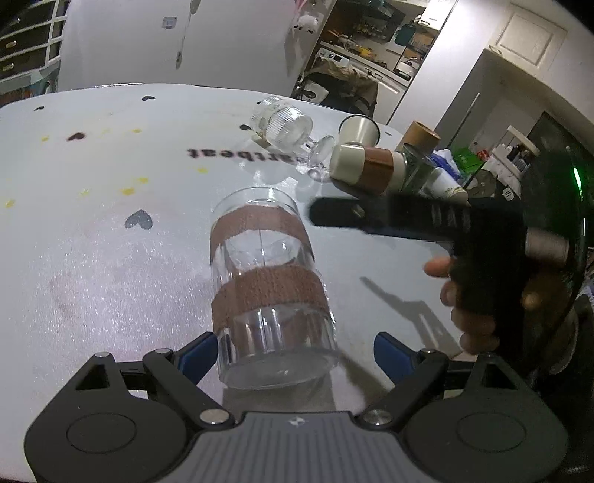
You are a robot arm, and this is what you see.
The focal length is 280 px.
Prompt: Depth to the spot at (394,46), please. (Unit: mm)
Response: 2049 millimeters

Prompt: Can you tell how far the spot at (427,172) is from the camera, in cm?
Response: 42.6 centimeters

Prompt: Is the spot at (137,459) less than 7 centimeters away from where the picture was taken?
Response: yes

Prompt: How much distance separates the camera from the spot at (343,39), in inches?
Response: 89.2 inches

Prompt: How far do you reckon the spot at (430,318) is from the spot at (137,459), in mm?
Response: 314 millimeters

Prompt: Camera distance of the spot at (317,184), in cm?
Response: 38.0 centimeters

